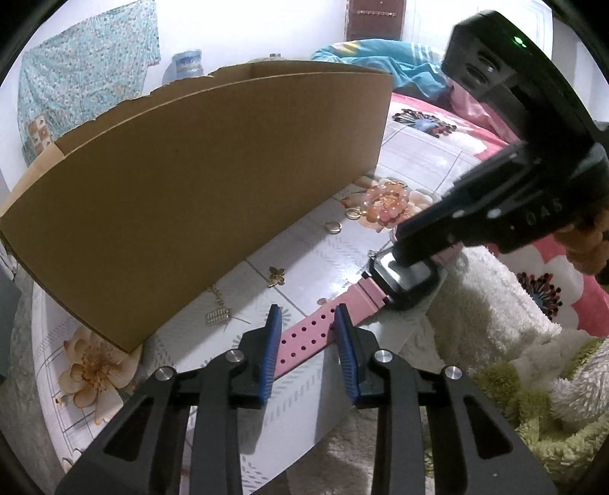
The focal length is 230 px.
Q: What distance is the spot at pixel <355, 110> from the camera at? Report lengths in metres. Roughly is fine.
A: 0.16 metres
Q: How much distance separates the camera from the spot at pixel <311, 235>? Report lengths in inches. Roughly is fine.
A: 7 inches
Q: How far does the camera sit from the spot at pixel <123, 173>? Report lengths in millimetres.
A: 64 millimetres
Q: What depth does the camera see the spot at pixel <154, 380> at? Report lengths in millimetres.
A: 62 millimetres
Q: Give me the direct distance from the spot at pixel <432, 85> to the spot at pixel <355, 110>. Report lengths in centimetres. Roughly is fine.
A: 60 centimetres
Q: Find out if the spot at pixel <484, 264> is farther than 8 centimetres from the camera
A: yes
